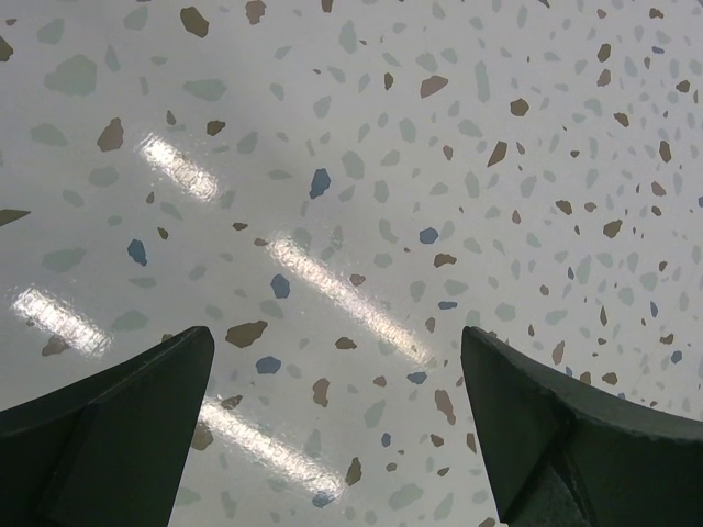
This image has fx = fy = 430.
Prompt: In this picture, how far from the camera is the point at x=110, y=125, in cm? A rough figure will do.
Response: 24 cm

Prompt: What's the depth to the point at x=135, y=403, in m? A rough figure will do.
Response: 0.10 m

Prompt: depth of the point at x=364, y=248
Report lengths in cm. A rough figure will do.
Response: 30 cm

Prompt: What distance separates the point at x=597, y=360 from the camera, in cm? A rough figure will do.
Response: 37 cm

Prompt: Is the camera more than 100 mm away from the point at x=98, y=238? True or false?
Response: true

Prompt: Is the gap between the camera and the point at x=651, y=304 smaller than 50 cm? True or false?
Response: true

